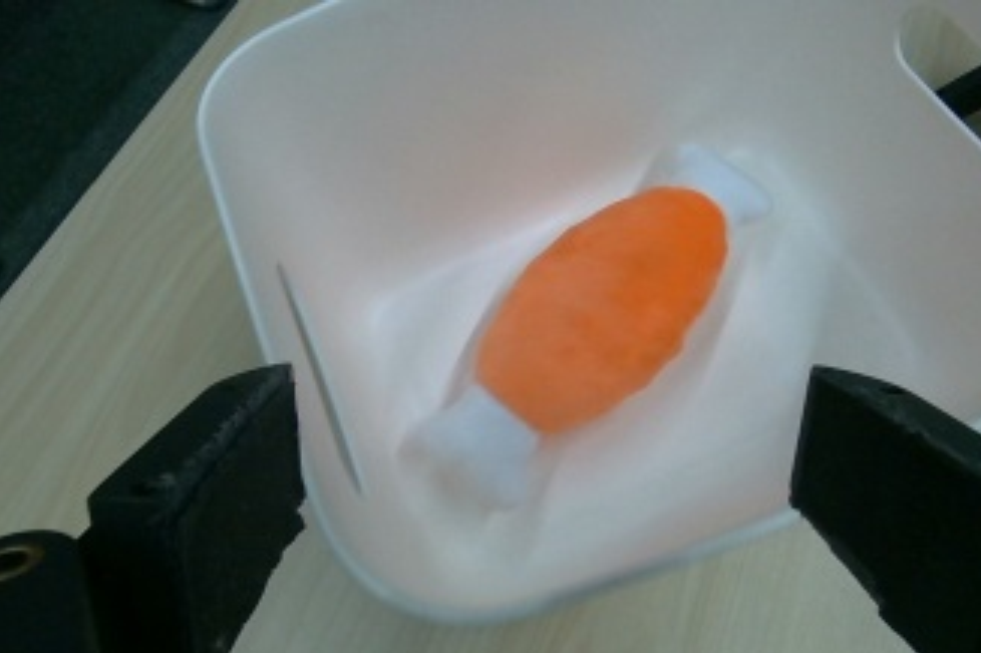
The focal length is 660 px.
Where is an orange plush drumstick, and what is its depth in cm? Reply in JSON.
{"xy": [609, 296], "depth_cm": 26.8}
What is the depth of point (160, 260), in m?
0.346
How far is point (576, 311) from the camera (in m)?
0.268
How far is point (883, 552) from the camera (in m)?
0.082
